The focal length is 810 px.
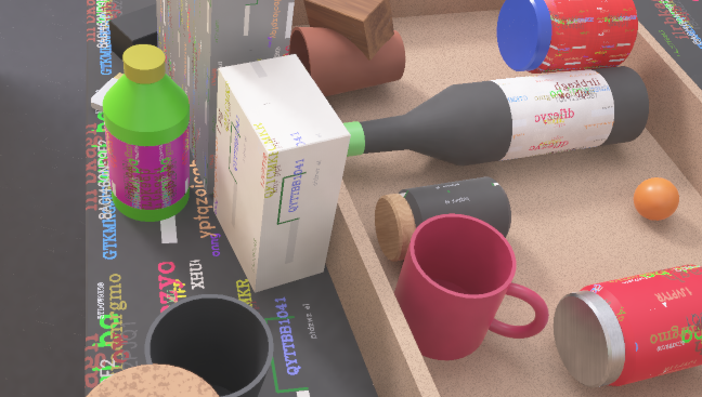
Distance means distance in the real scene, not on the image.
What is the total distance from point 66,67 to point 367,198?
1295 mm

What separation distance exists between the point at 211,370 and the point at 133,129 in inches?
7.37

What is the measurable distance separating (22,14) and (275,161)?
1.607 m

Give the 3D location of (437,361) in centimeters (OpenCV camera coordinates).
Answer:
(6.6, 12.6, 62.2)

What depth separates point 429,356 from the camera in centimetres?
62.2

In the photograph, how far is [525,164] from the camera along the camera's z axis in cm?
79.3

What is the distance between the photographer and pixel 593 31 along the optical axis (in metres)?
0.764

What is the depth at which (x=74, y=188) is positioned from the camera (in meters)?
1.576

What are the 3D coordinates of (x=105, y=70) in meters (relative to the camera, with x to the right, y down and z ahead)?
(-0.241, -0.125, 0.801)

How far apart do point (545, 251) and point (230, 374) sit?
1.008ft

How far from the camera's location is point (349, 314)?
635mm

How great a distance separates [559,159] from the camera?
0.806m

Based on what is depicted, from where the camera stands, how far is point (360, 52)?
0.779 m

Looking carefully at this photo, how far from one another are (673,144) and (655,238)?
127 mm

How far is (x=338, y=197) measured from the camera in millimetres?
626

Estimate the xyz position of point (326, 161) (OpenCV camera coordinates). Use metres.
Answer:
(-0.017, -0.026, 0.567)

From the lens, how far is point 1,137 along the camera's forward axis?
1.639 meters
